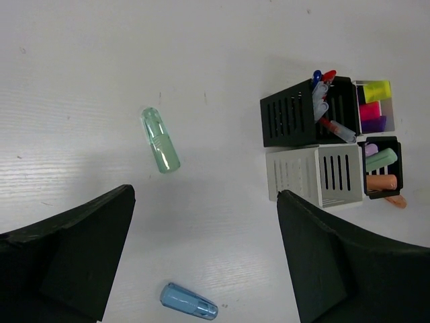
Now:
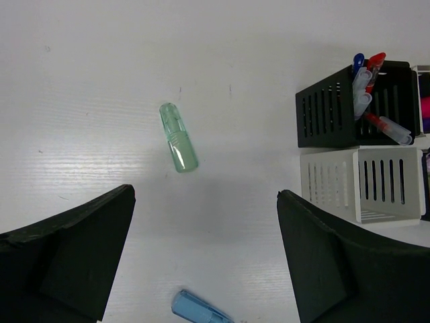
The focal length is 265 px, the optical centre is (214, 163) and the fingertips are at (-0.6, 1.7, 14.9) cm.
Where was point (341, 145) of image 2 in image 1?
[303, 144]
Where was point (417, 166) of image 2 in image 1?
[359, 160]
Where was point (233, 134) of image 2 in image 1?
[209, 137]
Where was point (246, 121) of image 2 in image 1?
[219, 124]
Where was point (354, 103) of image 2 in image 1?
[314, 110]
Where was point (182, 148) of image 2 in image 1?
[166, 150]
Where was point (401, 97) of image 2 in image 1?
[345, 104]
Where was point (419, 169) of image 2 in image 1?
[360, 162]
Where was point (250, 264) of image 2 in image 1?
[228, 253]
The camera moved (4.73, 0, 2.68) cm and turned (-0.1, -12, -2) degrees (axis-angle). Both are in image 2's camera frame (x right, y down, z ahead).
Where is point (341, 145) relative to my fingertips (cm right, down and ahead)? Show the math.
Match in image 1: (303, 144)
Lens distortion: small
Without the rotation = (303, 144) rotated by (0.1, 12, 2) degrees = (371, 146)
Parallax in x = 371 - 341 = 30 px
Pixels from centre = 371 - 214 = 157 px
Depth = (focal length * move right - pixels from centre * move ahead) / parallax = (265 * 4.73 - 157 * 2.68) / 30 = (1253.45 - 420.76) / 30 = 832.69 / 30 = 27.8 cm
Right of the camera = (x - centre x) * depth / focal length = (341 - 214) * 27.8 / 265 = 13.3 cm
Down from the camera = (y - centre y) * depth / focal length = (145 - 163) * 27.8 / 265 = -1.9 cm
From the fingertips = (right, down, depth) - fingertips = (13.3, -1.9, 27.8) - (-0.6, 1.7, 14.9) = (13.9, -3.6, 12.9) cm
If I closed now, would that point be between the fingertips? no
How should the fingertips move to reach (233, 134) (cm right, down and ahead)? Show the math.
Match in image 1: (209, 137)
Lens distortion: small
Without the rotation = (209, 137) rotated by (0.1, 12, 2) degrees = (266, 137)
Parallax in x = 266 - 233 = 33 px
Pixels from centre = 266 - 214 = 52 px
Depth = (focal length * move right - pixels from centre * move ahead) / parallax = (265 * 4.73 - 52 * 2.68) / 33 = (1253.45 - 139.36) / 33 = 1114.09 / 33 = 33.8 cm
Right of the camera = (x - centre x) * depth / focal length = (233 - 214) * 33.8 / 265 = 2.4 cm
Down from the camera = (y - centre y) * depth / focal length = (134 - 163) * 33.8 / 265 = -3.7 cm
From the fingertips = (right, down, depth) - fingertips = (2.4, -3.7, 33.8) - (-0.6, 1.7, 14.9) = (3.0, -5.4, 18.9) cm
If I closed now, would that point be between the fingertips? no
